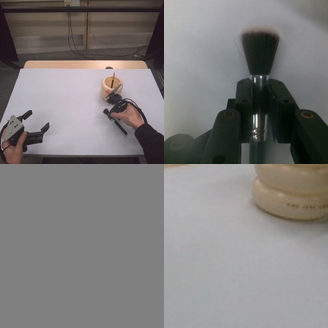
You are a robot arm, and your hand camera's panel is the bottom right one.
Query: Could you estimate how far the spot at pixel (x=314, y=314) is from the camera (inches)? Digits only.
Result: 11.4
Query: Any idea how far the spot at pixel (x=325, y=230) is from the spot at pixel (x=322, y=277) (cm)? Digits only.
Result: 10.0
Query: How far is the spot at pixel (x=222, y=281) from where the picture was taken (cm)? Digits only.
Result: 30.6
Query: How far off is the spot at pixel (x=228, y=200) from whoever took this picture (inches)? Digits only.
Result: 18.1
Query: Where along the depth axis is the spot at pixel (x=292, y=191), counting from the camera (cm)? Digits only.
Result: 41.0
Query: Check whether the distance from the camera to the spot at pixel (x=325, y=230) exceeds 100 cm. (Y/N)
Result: N
